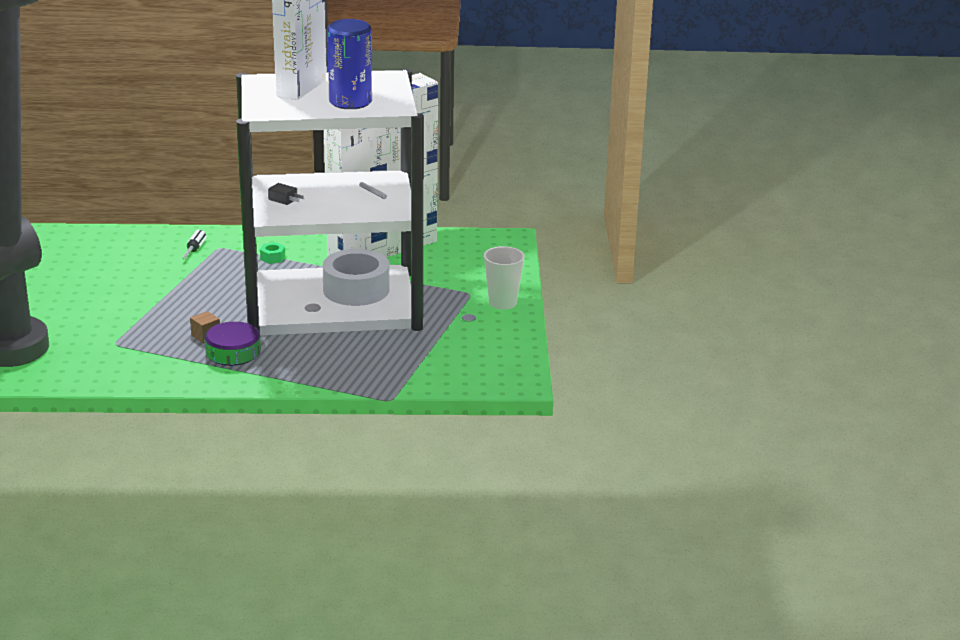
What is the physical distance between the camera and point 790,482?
11.363 ft

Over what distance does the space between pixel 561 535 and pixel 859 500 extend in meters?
0.625

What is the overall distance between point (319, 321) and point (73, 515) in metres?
0.932

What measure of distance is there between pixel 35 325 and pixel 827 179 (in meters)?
2.786

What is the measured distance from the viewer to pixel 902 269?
169.72 inches

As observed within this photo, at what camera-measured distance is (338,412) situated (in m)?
2.513

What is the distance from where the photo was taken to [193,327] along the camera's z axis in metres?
2.639

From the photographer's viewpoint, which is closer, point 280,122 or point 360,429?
point 280,122

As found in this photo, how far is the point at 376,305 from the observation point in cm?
271.4

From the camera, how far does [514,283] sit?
2729mm

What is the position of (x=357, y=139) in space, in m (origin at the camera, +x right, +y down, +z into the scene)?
(-0.201, -0.296, 2.757)

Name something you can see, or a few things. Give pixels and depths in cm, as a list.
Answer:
- nut (272,253): 286.4 cm
- can (349,63): 248.5 cm

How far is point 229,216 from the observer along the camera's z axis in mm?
4183

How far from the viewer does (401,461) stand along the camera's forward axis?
11.491ft

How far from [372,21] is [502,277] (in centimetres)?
196.9

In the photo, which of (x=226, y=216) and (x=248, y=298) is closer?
(x=248, y=298)

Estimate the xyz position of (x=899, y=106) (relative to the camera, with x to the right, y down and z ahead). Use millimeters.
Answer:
(1319, -671, 5289)

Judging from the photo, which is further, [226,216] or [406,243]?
[226,216]
